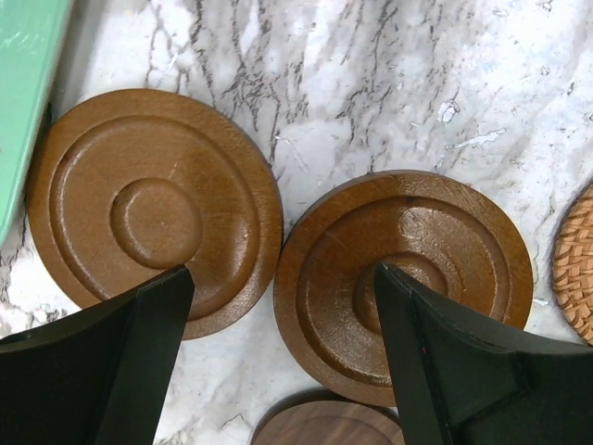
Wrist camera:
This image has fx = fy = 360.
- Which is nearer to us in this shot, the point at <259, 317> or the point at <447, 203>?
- The point at <447, 203>
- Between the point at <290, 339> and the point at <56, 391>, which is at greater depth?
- The point at <290, 339>
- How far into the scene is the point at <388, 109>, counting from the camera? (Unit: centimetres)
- 14.4 centimetres
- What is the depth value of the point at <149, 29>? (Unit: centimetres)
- 14.1 centimetres
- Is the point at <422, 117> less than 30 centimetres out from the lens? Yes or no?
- Yes
